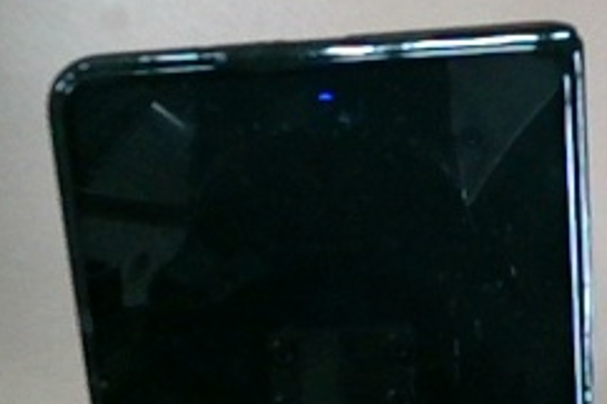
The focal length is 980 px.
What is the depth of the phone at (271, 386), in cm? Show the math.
Real size ~ 7.2 cm
Edges: (90, 393), (591, 376)
Size in pixels = sqrt((591 - 90)**2 + (393 - 376)**2) = 501 px
Distance from the camera = focal length * real size / size in pixels = 980 * 7.2 / 501 = 14.1 cm
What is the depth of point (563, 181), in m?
0.14
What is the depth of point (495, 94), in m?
0.13
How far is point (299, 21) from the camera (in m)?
0.32
